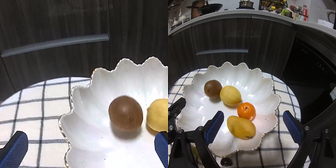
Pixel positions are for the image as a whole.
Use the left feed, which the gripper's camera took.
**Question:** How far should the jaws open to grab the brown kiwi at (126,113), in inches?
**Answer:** 1.9 in

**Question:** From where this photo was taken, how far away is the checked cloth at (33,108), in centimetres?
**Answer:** 31.3 cm

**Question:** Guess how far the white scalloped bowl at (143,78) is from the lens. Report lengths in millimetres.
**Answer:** 303 mm

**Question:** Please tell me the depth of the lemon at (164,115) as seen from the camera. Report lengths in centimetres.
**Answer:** 21.0 cm

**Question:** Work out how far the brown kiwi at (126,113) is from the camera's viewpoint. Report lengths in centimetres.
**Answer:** 21.1 cm

